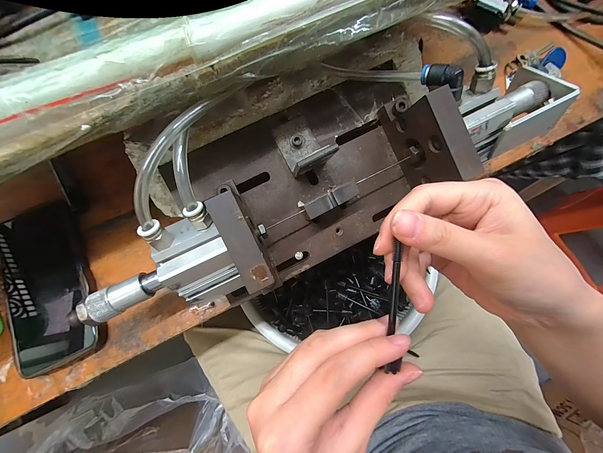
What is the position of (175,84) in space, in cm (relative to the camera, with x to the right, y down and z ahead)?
(-7.8, -8.8, 15.7)

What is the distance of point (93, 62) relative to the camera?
14.2 centimetres

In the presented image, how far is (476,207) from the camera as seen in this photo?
146 mm

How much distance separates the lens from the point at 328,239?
25.0 cm

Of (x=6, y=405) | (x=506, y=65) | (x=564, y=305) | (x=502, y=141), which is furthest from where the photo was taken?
(x=506, y=65)

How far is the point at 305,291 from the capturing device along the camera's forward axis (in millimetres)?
394

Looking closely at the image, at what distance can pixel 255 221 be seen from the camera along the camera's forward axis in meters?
0.240

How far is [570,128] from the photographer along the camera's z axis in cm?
30.0

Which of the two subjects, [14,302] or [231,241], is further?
[14,302]

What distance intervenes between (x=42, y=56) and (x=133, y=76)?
0.076m

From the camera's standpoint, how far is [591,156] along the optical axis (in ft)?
1.543

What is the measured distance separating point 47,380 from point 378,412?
1.023ft

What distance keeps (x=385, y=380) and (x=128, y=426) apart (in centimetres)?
53.0

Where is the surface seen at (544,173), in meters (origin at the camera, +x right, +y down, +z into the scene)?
(0.550, -0.119, 0.576)

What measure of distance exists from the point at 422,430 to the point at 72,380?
362 mm

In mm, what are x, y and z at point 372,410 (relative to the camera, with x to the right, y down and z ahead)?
(39, 102, 140)

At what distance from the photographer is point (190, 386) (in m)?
0.464

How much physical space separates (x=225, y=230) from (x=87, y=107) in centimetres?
10.8

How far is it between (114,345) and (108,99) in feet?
0.751

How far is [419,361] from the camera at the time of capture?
1.212 ft

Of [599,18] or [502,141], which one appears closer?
[502,141]

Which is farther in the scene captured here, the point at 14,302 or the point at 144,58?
the point at 14,302

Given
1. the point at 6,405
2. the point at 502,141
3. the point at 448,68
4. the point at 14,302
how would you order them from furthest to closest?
1. the point at 14,302
2. the point at 6,405
3. the point at 502,141
4. the point at 448,68
